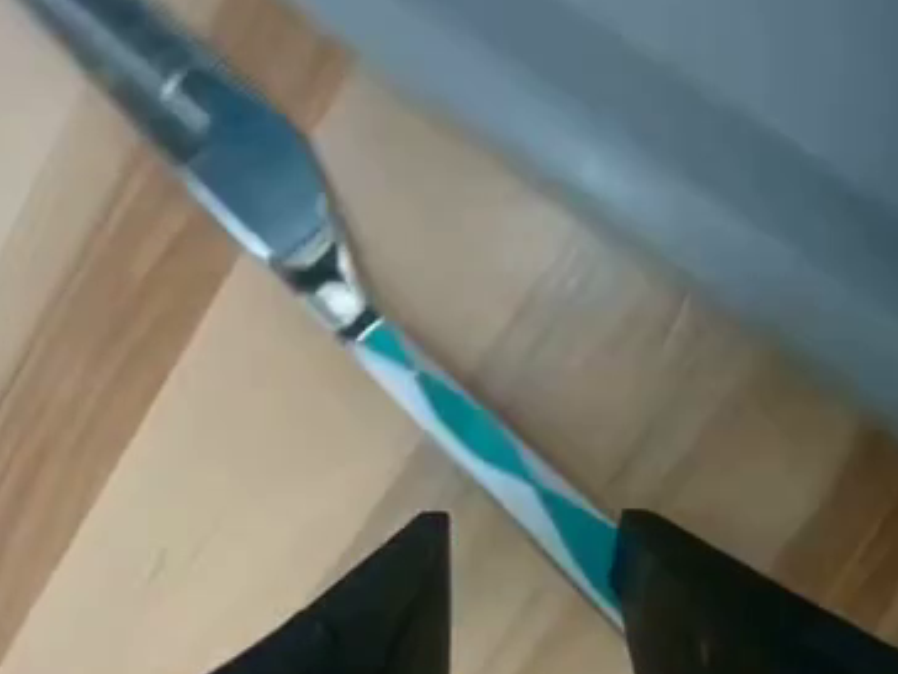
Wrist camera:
- What's the sideways correction so the jaws line up with the teal-and-white patterned handle near (477, 448)?
- Left 0.9 centimetres
- Tell me whether the jaws would still fall short of the teal-and-white patterned handle near (477, 448) once pushed 3 centimetres along their axis.
- No
